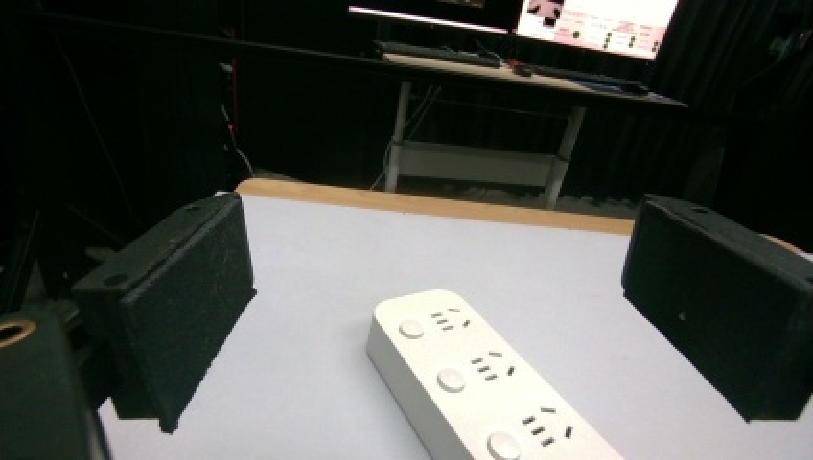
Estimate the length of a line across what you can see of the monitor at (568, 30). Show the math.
Physical size ≈ 60.4 cm
Opposite edges: (514, 30), (666, 30)
Apparent size = 666 − 514 = 152 px
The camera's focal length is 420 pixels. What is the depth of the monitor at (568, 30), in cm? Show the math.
Distance = focal length × physical size / apparent size = 420 × 60.4 / 152 = 166.9 cm
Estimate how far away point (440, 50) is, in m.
1.563
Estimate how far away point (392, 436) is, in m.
0.223
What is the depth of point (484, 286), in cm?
37.7
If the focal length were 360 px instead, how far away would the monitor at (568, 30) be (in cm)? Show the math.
Distance = focal length × physical size / apparent size = 360 × 60.4 / 152 = 143.1 cm
